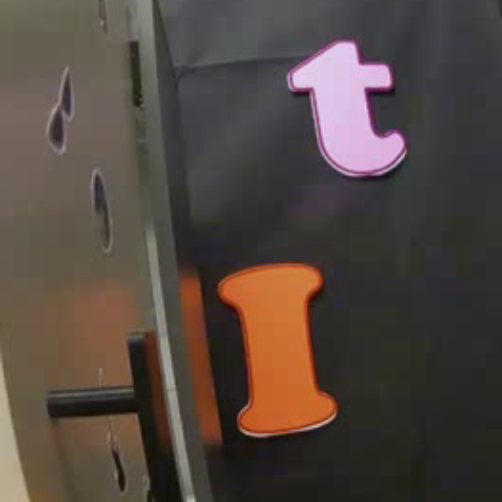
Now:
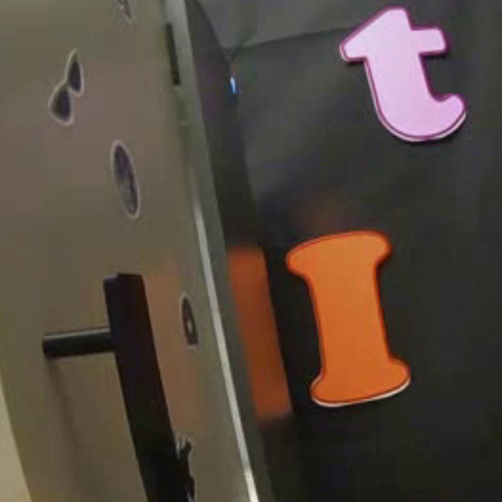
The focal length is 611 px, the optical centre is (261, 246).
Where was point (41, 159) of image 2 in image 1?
[33, 184]
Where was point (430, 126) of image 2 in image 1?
[370, 162]
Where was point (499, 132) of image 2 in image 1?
[437, 172]
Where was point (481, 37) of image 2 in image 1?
[428, 76]
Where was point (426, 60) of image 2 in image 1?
[371, 95]
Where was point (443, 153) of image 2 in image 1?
[381, 189]
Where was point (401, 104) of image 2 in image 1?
[344, 137]
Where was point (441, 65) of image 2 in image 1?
[386, 102]
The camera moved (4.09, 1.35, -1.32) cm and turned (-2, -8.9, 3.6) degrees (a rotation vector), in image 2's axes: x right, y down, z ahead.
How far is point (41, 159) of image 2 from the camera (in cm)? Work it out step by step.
In image 1: (33, 184)
Lens distortion: too large to triangulate
Depth by eye ≈ 22.3 cm
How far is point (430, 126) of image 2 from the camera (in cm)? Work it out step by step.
In image 1: (370, 162)
Lens distortion: too large to triangulate
Depth by eye ≈ 91.1 cm
